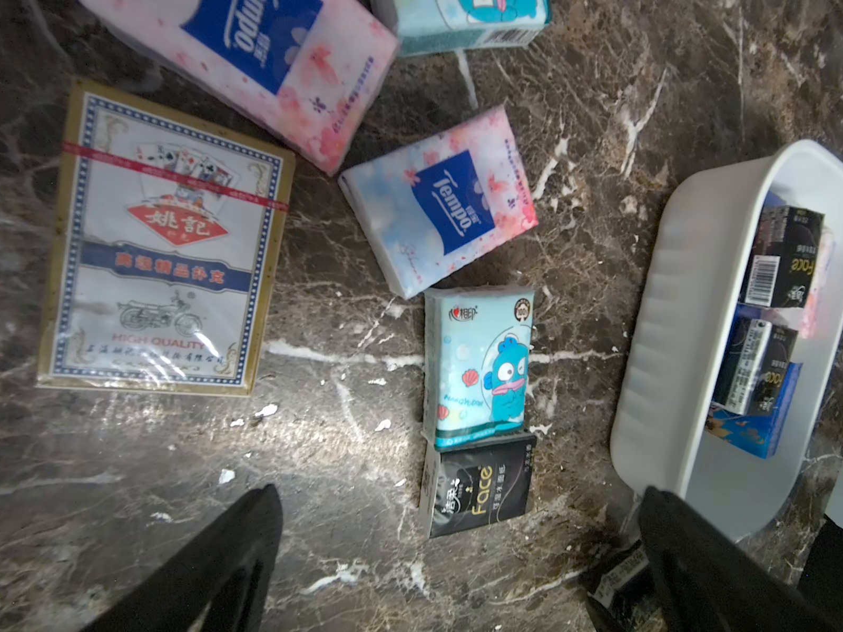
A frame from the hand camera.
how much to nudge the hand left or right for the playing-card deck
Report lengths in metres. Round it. left 0.10m
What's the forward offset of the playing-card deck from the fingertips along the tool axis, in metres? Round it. around 0.05m
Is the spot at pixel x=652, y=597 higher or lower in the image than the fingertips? lower
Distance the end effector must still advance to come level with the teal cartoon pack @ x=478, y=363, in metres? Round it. around 0.08m
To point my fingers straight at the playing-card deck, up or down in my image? up
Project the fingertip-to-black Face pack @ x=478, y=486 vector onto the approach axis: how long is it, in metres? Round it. around 0.07m
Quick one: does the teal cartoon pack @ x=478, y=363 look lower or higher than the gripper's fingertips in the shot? higher
